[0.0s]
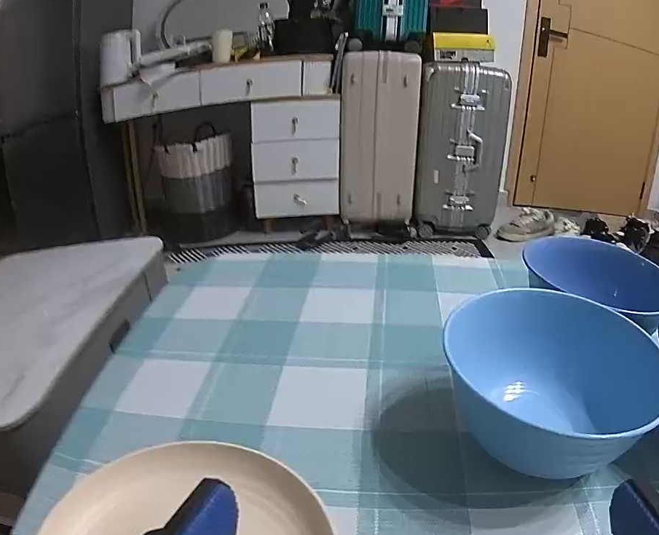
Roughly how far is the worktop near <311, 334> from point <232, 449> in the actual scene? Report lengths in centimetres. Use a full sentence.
Measured point to point, the worktop near <311, 334> and point <232, 449> are 19.1 cm apart.
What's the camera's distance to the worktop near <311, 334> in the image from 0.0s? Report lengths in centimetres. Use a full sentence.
The worktop near <311, 334> in the image from 0.0s is at a depth of 44.9 cm.
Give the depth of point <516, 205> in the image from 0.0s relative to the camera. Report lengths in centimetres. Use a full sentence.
Point <516, 205> in the image from 0.0s sits 229.1 cm from the camera.
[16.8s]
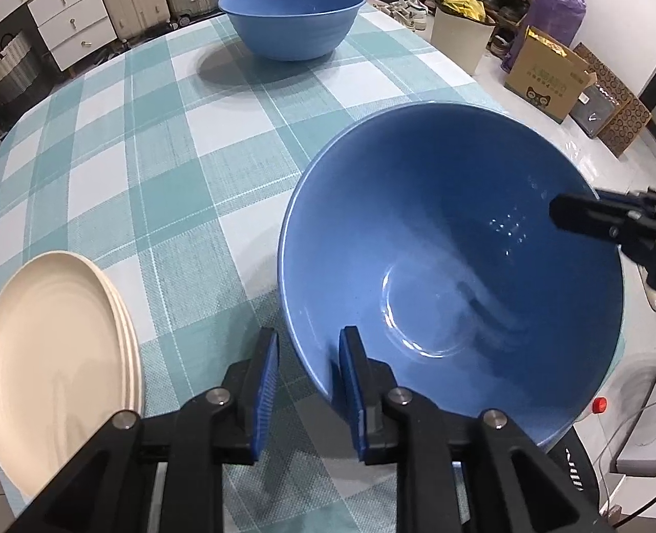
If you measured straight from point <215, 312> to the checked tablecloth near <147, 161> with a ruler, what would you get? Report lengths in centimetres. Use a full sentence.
Going straight from point <215, 312> to the checked tablecloth near <147, 161> covers 17.2 cm.
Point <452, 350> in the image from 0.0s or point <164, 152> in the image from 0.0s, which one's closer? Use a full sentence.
Between point <164, 152> in the image from 0.0s and point <452, 350> in the image from 0.0s, the lens is nearest to point <452, 350> in the image from 0.0s.
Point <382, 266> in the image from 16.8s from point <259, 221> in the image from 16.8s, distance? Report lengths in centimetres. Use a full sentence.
distance from point <382, 266> in the image from 16.8s to point <259, 221> in the image from 16.8s is roughly 10.6 cm
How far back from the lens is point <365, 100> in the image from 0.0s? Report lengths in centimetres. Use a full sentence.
The picture puts point <365, 100> in the image from 0.0s at a depth of 163.3 cm.
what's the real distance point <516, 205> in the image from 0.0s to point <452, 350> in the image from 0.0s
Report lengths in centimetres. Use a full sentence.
In the real scene, point <516, 205> in the image from 0.0s and point <452, 350> in the image from 0.0s are separated by 224.2 cm, point to point.
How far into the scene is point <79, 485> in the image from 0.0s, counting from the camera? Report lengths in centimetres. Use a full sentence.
Seen from the camera, point <79, 485> in the image from 0.0s lies at a depth of 23.9 cm.
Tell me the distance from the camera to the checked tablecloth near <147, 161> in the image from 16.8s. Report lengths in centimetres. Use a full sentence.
In camera coordinates, the checked tablecloth near <147, 161> in the image from 16.8s has a depth of 25.7 cm.
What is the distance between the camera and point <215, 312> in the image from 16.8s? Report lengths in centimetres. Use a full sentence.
From where the picture was taken, point <215, 312> in the image from 16.8s is about 20.9 cm away.
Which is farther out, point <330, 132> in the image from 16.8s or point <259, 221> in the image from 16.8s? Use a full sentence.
Looking at point <330, 132> in the image from 16.8s and point <259, 221> in the image from 16.8s, the one further back is point <330, 132> in the image from 16.8s.
